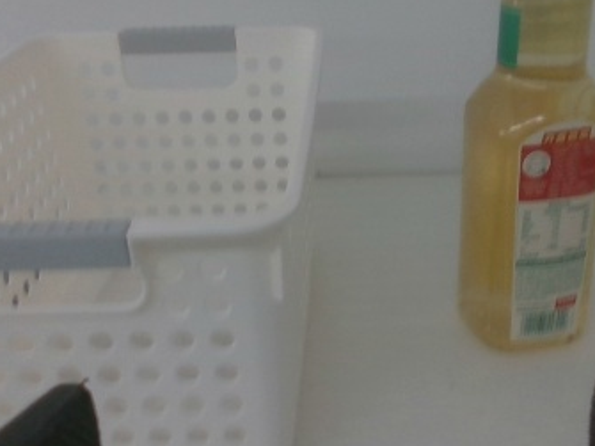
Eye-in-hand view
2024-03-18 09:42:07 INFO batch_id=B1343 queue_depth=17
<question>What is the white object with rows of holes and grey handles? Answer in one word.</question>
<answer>Basket</answer>
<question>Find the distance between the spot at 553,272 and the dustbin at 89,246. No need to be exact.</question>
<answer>about 0.23 m</answer>
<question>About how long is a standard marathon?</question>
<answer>A standard marathon is about 42.2 kilometres long.</answer>
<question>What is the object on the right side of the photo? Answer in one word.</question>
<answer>Bottle</answer>
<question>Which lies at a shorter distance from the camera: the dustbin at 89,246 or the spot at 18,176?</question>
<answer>the dustbin at 89,246</answer>
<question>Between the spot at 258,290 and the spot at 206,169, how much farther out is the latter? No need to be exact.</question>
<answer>about 0.25 m</answer>
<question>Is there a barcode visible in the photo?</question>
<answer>Yes, there is a barcode on a label.</answer>
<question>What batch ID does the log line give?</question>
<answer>The batch ID is B1343.</answer>
